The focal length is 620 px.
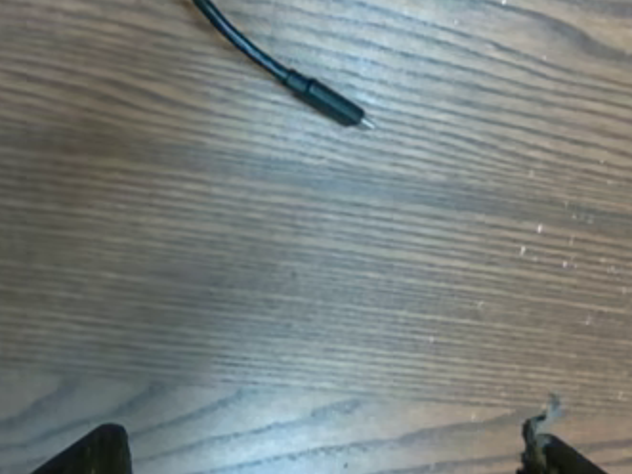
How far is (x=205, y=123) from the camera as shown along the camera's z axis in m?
0.217

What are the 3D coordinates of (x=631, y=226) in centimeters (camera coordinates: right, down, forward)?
(13.0, -0.4, 25.1)

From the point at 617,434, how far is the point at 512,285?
93mm

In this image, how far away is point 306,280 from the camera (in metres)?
0.236

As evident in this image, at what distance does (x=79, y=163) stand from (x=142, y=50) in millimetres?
44

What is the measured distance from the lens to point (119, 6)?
20.5 cm

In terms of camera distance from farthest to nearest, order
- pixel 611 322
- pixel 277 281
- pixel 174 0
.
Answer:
1. pixel 611 322
2. pixel 277 281
3. pixel 174 0

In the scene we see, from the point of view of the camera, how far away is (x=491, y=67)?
227mm

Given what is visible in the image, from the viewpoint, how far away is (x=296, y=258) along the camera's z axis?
0.233 meters

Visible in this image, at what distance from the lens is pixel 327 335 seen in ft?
0.794

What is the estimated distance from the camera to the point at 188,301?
9.08 inches

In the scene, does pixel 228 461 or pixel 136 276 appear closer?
pixel 136 276

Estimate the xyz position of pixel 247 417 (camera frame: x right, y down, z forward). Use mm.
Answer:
(-27, 71, 245)

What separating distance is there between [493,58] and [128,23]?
0.129 m

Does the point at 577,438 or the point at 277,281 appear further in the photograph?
the point at 577,438

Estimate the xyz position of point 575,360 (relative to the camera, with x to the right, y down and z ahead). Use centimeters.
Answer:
(11.1, 5.3, 26.2)

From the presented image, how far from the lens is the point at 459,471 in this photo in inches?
10.46

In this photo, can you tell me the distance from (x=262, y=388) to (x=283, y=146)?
0.310 ft

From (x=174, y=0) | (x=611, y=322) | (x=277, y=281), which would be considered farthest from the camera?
(x=611, y=322)

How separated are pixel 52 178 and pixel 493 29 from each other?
0.165 m

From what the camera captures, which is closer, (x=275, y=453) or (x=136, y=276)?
(x=136, y=276)

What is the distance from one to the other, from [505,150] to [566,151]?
26mm

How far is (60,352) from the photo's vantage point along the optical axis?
0.228 metres
